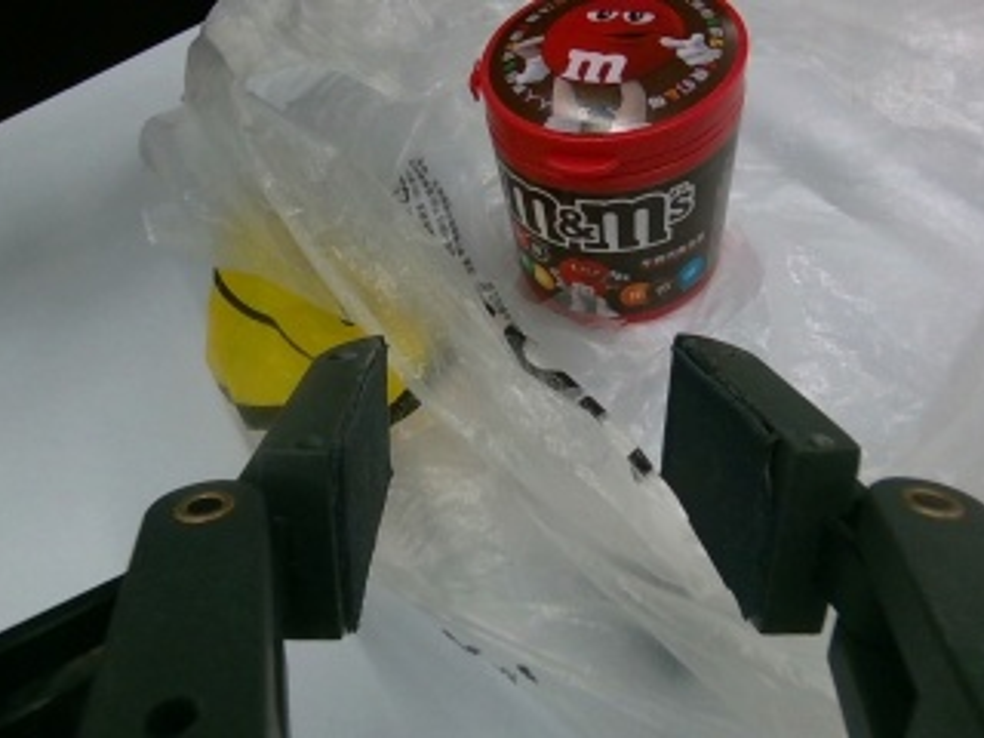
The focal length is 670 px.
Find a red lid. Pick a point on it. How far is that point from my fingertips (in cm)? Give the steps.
Where the fingertips would meet: at (543, 407), depth ~ 11.2 cm
Red lid: at (607, 78), depth ~ 15.4 cm
Forward = object depth - fingertip depth = 15.4 - 11.2 = 4.2 cm
Right of the fingertips ~ 1.8 cm
Down from the fingertips ~ -7.3 cm
Straight-line distance = sqrt(forward**2 + right**2 + down**2) = sqrt(4.2**2 + 1.8**2 + (-7.3)**2) = 8.6 cm
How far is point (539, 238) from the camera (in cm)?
18.7
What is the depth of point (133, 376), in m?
0.24
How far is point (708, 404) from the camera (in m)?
0.09
